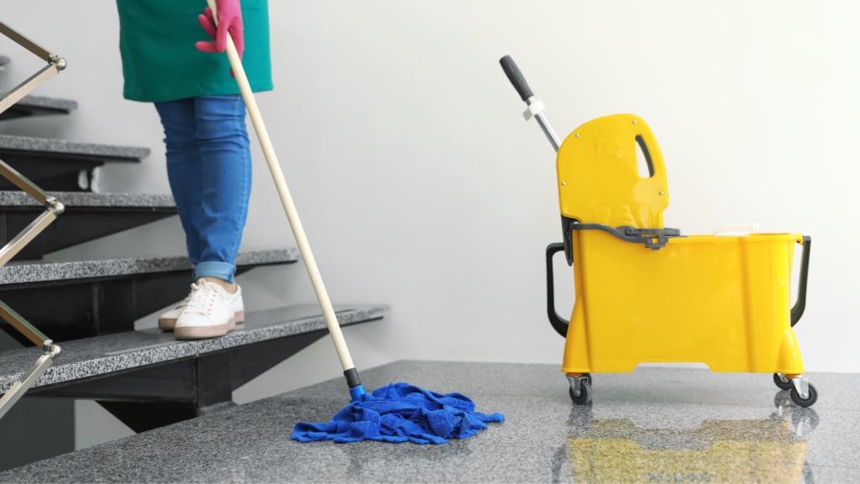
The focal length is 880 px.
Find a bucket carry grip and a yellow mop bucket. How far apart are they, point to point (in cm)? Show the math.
Bucket carry grip: pixel (551, 291), depth ~ 211.0 cm
Yellow mop bucket: pixel (661, 270), depth ~ 196.6 cm
Difference in the image plane ~ 23.2 cm
Depth difference = 211.0 - 196.6 = 14.4 cm
Straight-line distance = sqrt(difference in the image plane**2 + depth difference**2) = sqrt(23.2**2 + 14.4**2) = 27.3 cm
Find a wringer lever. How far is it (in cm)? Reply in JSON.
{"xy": [529, 100], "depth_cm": 209.2}
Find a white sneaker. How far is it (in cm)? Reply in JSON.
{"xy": [180, 307], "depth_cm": 224.3}
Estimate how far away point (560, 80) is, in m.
2.585
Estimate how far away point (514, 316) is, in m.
2.654
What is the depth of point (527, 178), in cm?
263.7
